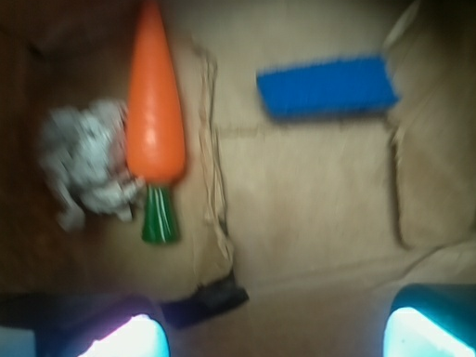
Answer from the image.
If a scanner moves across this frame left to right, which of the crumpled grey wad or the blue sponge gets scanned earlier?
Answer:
the crumpled grey wad
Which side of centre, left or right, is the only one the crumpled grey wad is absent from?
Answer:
right
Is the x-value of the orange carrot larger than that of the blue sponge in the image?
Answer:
no
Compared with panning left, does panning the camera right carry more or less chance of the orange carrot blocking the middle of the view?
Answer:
less
